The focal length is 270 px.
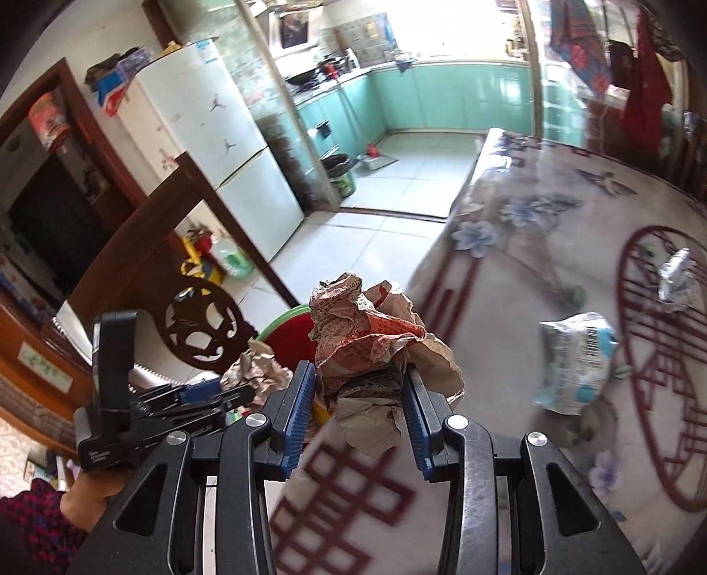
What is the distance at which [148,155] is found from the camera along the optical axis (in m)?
1.120

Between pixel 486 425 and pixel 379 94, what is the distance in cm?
282.2

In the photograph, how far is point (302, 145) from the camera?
4.787 ft

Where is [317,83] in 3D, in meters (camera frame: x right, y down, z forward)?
(-0.313, -1.792, 1.742)

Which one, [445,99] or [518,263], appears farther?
[445,99]

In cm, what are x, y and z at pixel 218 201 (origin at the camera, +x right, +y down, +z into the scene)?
(-25.6, -18.2, 44.3)

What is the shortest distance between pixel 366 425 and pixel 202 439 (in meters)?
0.065

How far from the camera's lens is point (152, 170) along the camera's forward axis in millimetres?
1261

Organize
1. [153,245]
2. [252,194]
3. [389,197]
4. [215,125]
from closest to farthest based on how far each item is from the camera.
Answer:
[153,245], [215,125], [252,194], [389,197]

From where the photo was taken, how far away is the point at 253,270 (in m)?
1.694

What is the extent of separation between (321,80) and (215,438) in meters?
2.533

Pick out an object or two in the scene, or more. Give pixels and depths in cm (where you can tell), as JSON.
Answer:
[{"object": "blue-white packet", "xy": [574, 363], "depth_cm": 16.8}, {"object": "foil scrap", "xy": [676, 281]}, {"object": "table", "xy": [530, 247], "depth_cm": 27.8}]

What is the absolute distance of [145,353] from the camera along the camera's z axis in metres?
1.585

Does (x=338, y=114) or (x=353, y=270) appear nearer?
(x=353, y=270)

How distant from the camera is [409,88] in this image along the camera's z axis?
1.913 m

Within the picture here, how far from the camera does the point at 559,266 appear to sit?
250 mm

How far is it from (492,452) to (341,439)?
189 millimetres

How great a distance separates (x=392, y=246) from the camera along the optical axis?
1.425m
